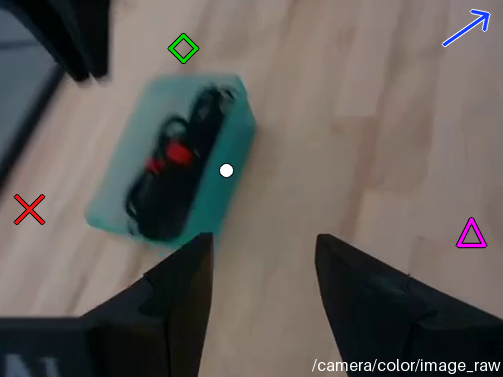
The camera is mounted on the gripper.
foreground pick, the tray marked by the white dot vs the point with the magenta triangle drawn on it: The point with the magenta triangle drawn on it
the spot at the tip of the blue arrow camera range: 37.2 cm
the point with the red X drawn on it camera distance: 49.4 cm
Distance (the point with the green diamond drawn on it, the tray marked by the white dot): 25.7 cm
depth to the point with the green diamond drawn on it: 52.4 cm
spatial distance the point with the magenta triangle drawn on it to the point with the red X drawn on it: 54.5 cm
